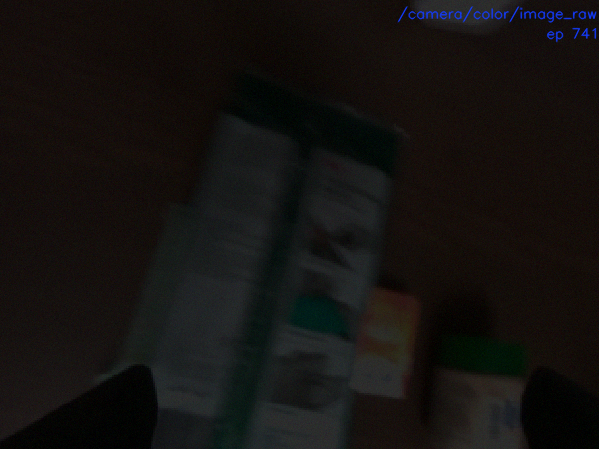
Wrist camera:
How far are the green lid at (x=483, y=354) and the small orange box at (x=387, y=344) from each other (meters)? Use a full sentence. The segment joining the green lid at (x=483, y=354) and the small orange box at (x=387, y=344) has a length of 0.069 meters.
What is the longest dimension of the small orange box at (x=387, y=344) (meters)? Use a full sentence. The true length of the small orange box at (x=387, y=344), not its pixel size, is 0.073 meters.
